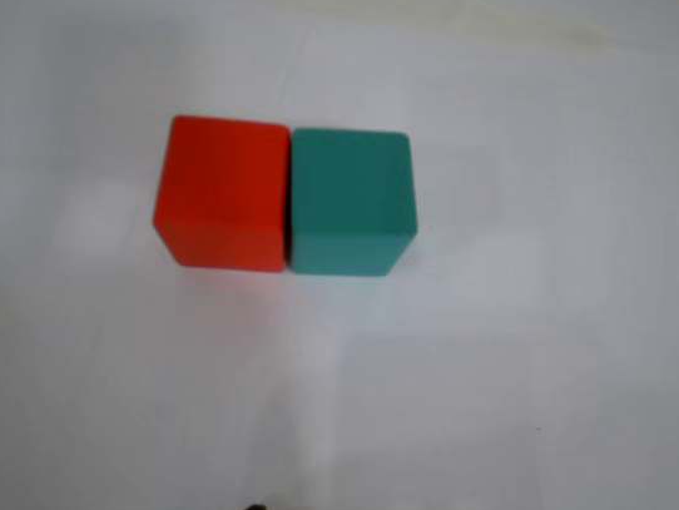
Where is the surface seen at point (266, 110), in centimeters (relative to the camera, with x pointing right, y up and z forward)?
(-3.4, 6.6, 19.9)

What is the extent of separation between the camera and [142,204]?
0.17m

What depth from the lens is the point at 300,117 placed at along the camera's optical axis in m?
0.20

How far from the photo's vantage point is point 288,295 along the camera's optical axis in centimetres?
16.7

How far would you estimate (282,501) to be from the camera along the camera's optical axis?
13.9 cm

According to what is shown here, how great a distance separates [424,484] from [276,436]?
0.05 meters

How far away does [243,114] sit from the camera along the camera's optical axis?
0.20m

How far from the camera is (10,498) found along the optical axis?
12.3 centimetres

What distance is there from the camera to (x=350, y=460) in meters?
0.15

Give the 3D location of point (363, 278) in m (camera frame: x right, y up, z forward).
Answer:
(0.010, -0.010, 0.175)

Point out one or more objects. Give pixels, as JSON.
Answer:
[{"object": "red cube", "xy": [224, 193]}, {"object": "blue cube", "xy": [352, 202]}]

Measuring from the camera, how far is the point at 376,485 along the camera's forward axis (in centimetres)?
14.6

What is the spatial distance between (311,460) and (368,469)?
20 millimetres
